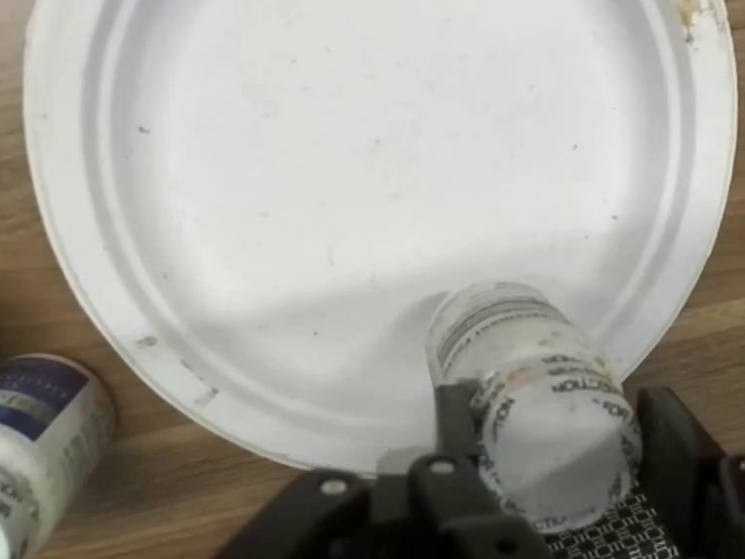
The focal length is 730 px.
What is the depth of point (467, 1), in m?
0.230
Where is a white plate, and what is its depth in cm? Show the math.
Pixel: (330, 142)
Edge pixels: (45, 223), (718, 223)
Size in pixels = 718 - 45 = 673 px
Physical size ≈ 21.6 cm
Distance from the camera = focal length · physical size / size in pixels = 730 · 21.6 / 673 = 23.4 cm
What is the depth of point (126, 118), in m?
0.223
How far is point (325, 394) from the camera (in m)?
0.259
